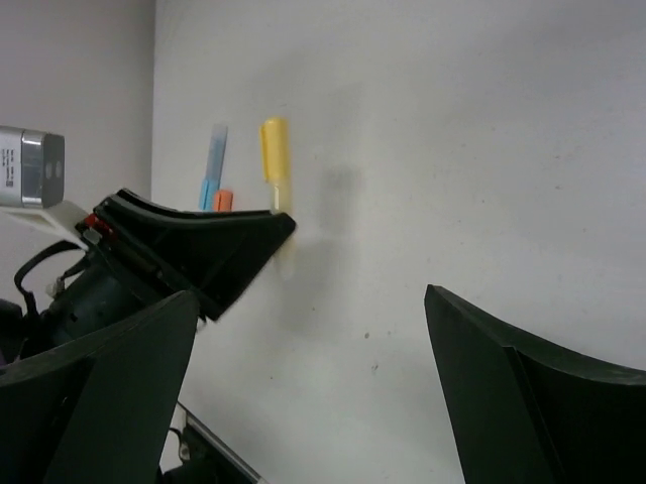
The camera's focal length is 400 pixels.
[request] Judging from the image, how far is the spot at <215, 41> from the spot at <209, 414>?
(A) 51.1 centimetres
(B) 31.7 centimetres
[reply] (A) 51.1 centimetres
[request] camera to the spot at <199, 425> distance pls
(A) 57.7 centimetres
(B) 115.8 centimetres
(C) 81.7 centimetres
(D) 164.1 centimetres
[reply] (A) 57.7 centimetres
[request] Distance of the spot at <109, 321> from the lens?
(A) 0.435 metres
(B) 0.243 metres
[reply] (B) 0.243 metres
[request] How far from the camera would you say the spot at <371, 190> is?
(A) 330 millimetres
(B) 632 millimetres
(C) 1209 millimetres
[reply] (A) 330 millimetres
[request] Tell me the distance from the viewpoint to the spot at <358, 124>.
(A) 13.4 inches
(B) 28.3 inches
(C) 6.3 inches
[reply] (A) 13.4 inches
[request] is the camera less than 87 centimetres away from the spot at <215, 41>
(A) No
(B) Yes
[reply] (B) Yes
